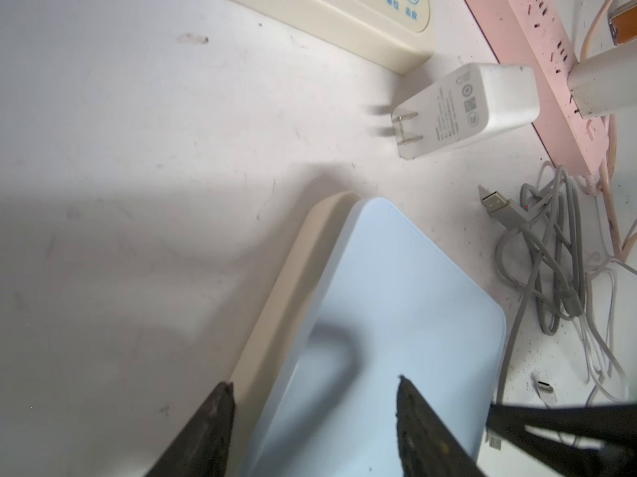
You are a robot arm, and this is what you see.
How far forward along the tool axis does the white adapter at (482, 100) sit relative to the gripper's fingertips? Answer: 7.8 centimetres.
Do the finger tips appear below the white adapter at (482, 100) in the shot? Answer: Yes.
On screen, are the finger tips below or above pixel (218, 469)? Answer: Above.
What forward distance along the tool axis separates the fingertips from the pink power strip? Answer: 19.1 centimetres.
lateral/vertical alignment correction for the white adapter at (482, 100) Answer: 7.9 centimetres to the right, then 8.4 centimetres up.
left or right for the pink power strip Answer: Right.
